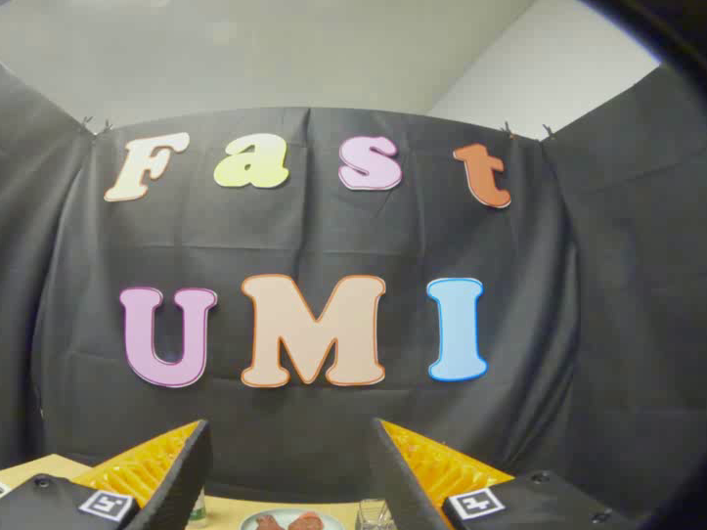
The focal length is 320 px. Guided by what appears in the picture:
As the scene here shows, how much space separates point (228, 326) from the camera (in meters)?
0.715

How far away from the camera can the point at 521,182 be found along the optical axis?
982 millimetres

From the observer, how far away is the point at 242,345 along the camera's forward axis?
0.706m

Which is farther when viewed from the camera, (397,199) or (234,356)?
(397,199)

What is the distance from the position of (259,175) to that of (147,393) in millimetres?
753

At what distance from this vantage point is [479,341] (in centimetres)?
79.1

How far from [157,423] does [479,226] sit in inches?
42.99

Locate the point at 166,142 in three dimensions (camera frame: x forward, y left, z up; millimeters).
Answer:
(876, 597, 501)

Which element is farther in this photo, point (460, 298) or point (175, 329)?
point (460, 298)

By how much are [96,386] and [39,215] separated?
2.214ft

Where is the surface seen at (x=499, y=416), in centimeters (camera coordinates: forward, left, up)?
(72.0, -42.0, -44.7)

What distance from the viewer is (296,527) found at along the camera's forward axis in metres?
0.399

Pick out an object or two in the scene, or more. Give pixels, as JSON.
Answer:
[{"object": "square black-and-white marker tag", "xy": [106, 506]}, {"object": "green-tinted bottle", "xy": [197, 511]}, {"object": "small clear glass container", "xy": [374, 524]}]

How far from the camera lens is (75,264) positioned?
0.699 m

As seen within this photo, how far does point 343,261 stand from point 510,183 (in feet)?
2.252

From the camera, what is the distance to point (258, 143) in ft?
2.940

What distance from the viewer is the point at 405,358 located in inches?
29.71

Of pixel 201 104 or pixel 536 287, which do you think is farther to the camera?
pixel 201 104
